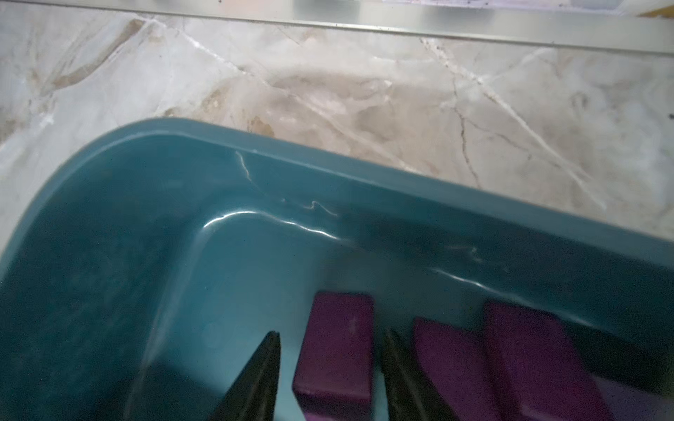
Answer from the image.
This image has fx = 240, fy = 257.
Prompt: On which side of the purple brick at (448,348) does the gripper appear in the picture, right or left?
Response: left

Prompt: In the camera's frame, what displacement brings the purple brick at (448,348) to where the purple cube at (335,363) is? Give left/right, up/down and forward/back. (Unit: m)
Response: 0.046 m to the left, 0.002 m down, 0.006 m back

